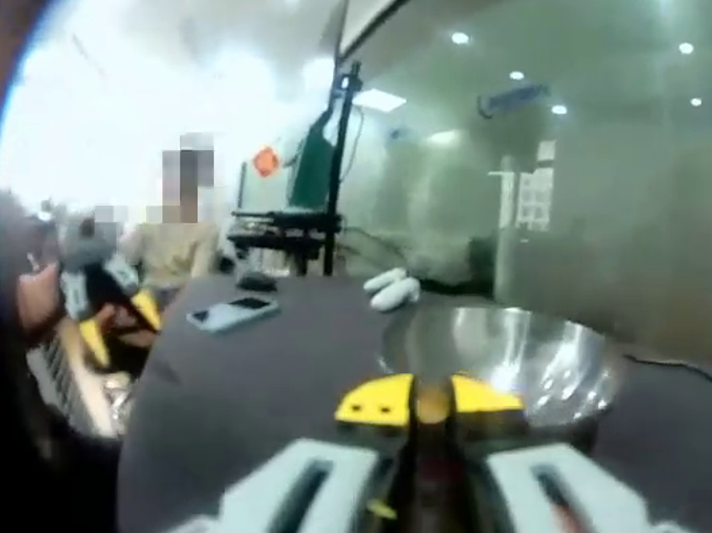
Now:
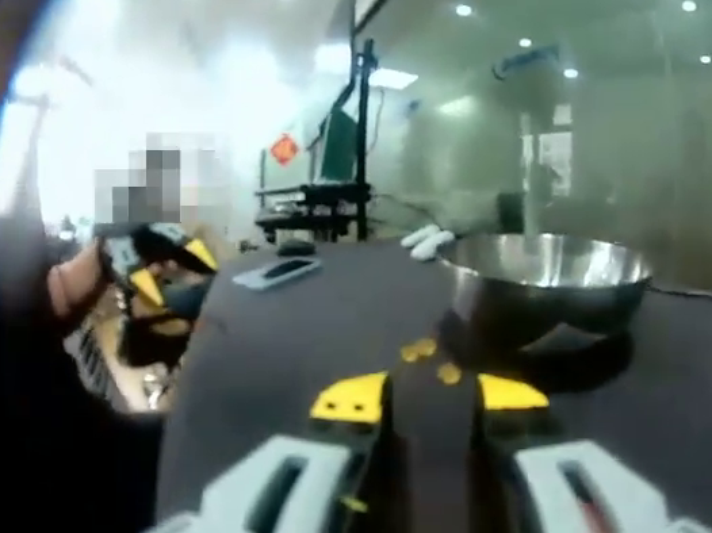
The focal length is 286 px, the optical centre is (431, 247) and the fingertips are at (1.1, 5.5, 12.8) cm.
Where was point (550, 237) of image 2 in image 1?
[515, 313]
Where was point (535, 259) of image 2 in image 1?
[495, 340]
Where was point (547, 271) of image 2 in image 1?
[508, 353]
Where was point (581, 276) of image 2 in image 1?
[544, 366]
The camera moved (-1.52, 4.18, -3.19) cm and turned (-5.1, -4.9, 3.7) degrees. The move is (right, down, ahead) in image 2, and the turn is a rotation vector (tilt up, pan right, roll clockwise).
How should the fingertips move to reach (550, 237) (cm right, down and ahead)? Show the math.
Same point in image 1: (515, 313)
Lens distortion: too large to triangulate
Depth by eye ≈ 31.4 cm
Right of the camera ≈ 13.9 cm
Down from the camera ≈ -1.2 cm
From the fingertips = (right, down, depth) − fingertips = (13.9, -1.2, 31.4) − (1.1, 5.5, 12.8) = (12.8, -6.7, 18.6) cm
Is that point where the fingertips would close? no
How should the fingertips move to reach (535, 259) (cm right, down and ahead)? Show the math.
Same point in image 1: (495, 340)
Lens distortion: too large to triangulate
Depth by eye ≈ 30.6 cm
Right of the camera ≈ 11.6 cm
Down from the camera ≈ 1.3 cm
From the fingertips = (right, down, depth) − fingertips = (11.6, 1.3, 30.6) − (1.1, 5.5, 12.8) = (10.5, -4.2, 17.8) cm
Is that point where the fingertips would close? no
